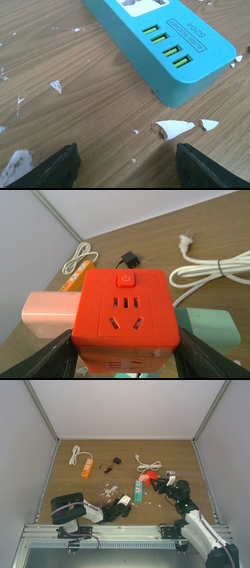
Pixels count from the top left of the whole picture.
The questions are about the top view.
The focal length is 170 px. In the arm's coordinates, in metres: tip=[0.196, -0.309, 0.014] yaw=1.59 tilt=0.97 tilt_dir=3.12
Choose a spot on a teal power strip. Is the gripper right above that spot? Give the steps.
Teal power strip: at (160, 39)
Where the gripper would land: (127, 156)
Gap right in the picture ~ 0.022 m
Gap up in the picture ~ 0.068 m
Picture right, in the arm's axes = (cos(yaw), sin(yaw)) = (cos(1.59), sin(1.59)) = (-0.019, 1.000)
Picture up, in the arm's axes = (-sin(yaw), cos(yaw)) = (-1.000, -0.019)
Move = gap right * picture right + gap up * picture up = 0.022 * (-0.019, 1.000) + 0.068 * (-1.000, -0.019) = (-0.068, 0.021) m
New position = tip + move = (0.196, -0.309) + (-0.068, 0.021) = (0.128, -0.288) m
Length of the move = sqrt((-0.068)**2 + 0.021**2) = 0.071 m
Lined up (within 0.02 m)? 0.071 >= 0.02, so no
